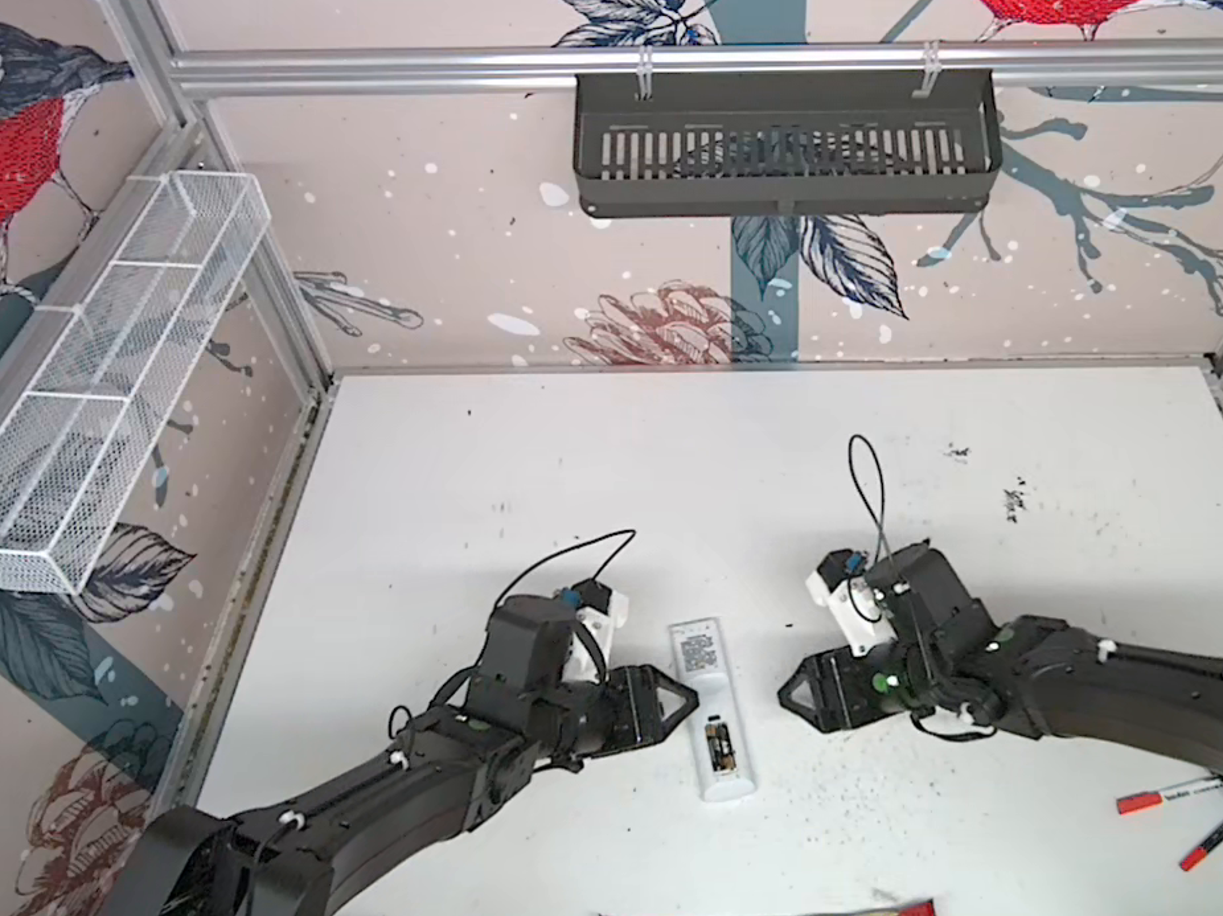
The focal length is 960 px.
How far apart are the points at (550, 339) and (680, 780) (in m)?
0.619
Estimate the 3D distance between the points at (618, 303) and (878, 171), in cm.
36.8
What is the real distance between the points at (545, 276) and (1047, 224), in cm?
61.2
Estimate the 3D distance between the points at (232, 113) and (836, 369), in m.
0.768
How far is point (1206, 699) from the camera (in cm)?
52.9
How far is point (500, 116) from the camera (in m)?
1.043
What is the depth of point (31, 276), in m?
0.811
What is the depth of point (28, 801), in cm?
79.1
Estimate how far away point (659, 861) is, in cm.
85.5
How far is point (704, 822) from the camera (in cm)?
87.7
